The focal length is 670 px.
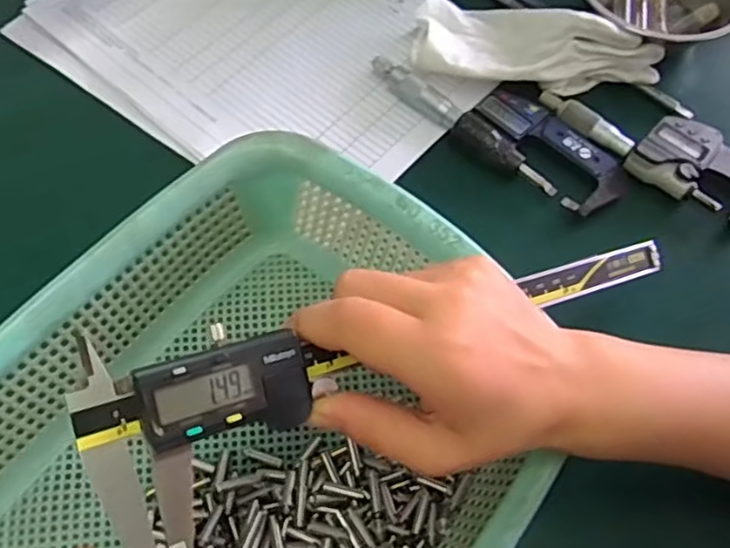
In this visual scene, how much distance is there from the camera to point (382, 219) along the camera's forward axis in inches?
13.26

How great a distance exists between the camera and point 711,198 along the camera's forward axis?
41.5 cm

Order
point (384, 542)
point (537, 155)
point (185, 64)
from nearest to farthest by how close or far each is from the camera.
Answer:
point (384, 542), point (537, 155), point (185, 64)

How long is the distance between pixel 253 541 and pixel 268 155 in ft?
0.620

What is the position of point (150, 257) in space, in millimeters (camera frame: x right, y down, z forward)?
(-104, -8, 333)

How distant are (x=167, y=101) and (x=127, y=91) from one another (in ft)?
0.092

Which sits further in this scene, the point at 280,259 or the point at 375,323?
the point at 280,259

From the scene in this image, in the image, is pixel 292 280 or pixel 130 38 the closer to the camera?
pixel 292 280

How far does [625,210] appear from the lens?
429mm

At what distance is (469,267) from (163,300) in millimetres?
179

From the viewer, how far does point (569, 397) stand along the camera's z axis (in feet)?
0.877

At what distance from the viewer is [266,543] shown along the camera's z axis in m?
0.332

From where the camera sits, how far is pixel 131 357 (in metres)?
0.362

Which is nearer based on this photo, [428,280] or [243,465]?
[428,280]

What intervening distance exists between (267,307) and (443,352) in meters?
0.167

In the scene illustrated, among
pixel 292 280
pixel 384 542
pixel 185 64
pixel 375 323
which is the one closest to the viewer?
pixel 375 323

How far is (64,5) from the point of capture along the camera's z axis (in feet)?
1.644

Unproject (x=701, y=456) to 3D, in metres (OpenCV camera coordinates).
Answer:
(0.151, 0.082, 0.293)

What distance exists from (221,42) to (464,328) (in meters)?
0.344

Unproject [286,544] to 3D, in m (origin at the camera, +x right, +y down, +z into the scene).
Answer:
(-0.038, 0.132, 0.332)

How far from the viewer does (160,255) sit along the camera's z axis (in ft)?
1.111

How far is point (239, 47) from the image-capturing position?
49.0 cm

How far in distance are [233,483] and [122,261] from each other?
0.125m
